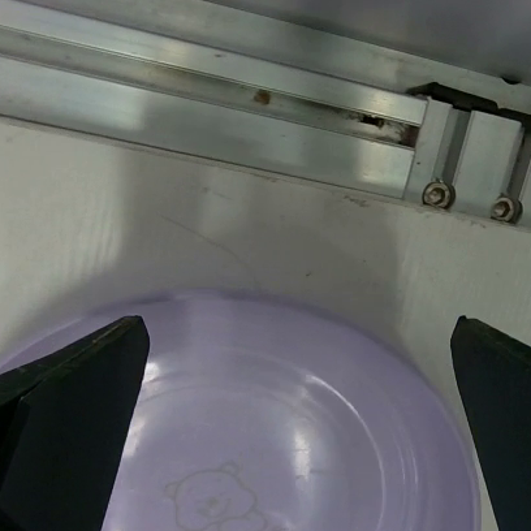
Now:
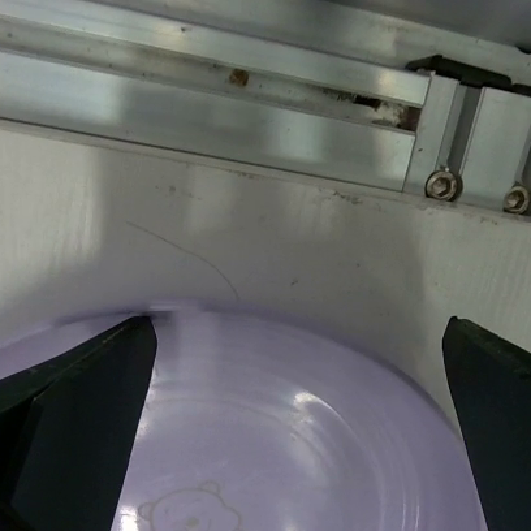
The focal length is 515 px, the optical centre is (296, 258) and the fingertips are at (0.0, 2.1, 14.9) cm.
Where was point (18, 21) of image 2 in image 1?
[75, 45]
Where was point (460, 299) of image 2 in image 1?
[453, 293]
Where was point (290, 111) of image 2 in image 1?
[306, 126]
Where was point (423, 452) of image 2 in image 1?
[421, 434]
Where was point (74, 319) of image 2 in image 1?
[106, 309]
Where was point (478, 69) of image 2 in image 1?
[469, 95]
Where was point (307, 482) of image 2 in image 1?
[317, 464]
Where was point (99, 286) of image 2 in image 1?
[133, 277]
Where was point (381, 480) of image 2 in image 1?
[384, 463]
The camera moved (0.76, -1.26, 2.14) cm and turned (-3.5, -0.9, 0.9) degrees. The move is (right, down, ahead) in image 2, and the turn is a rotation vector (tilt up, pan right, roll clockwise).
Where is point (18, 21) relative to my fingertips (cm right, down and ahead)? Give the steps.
In image 1: (75, 45)
Lens distortion: small
With the camera's turn undone = (75, 45) rotated by (3.5, 0.9, -0.9) degrees = (75, 12)
Parallax in x = 75 - 18 = 57 px
Pixels from centre = 75 - 296 = -221 px
Depth = (focal length * move right - pixels from centre * move ahead) / parallax = (515 * 0.76 - (-221) * 2.14) / 57 = (391.4 - (-472.94)) / 57 = 864.34 / 57 = 15.2 cm
Right of the camera = (x - centre x) * depth / focal length = (18 - 296) * 15.2 / 515 = -8.2 cm
Down from the camera = (y - centre y) * depth / focal length = (21 - 258) * 15.2 / 515 = -7.0 cm
From the fingertips = (right, down, depth) - fingertips = (-8.2, -7.0, 15.2) - (0.0, 2.1, 14.9) = (-8.2, -9.1, 0.3) cm
If I closed now, would that point be between the fingertips? no
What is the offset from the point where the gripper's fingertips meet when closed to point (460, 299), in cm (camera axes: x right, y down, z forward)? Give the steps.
In image 1: (453, 293)
Lens distortion: small
With the camera's turn undone = (453, 293) rotated by (3.5, 0.9, -0.9) degrees = (462, 259)
Parallax in y = 259 - 299 = -40 px
Pixels from centre = 259 - 258 = 1 px
Depth = (focal length * move down - pixels from centre * move ahead) / parallax = (515 * (-1.26) - 1 * 2.14) / (-40) = (-648.9 - 2.14) / (-40) = -651.04 / (-40) = 16.3 cm
Right of the camera = (x - centre x) * depth / focal length = (460 - 296) * 16.3 / 515 = 5.2 cm
Down from the camera = (y - centre y) * depth / focal length = (299 - 258) * 16.3 / 515 = 1.3 cm
From the fingertips = (right, down, depth) - fingertips = (5.2, 1.3, 16.3) - (0.0, 2.1, 14.9) = (5.2, -0.8, 1.4) cm
If I closed now, would that point be between the fingertips? no
